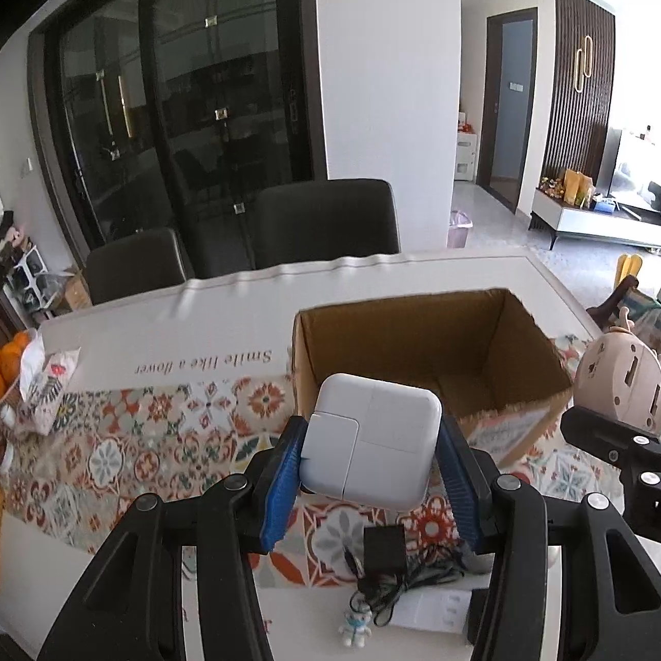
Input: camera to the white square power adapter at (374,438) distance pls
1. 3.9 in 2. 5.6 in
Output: 1.
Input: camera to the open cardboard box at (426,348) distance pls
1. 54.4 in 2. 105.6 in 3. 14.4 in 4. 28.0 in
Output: 3.
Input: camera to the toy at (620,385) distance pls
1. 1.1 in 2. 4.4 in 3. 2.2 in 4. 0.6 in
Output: 2.
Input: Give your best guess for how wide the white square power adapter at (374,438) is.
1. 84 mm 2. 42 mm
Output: 2.
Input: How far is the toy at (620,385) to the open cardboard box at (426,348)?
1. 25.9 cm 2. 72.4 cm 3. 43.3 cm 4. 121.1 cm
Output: 1.
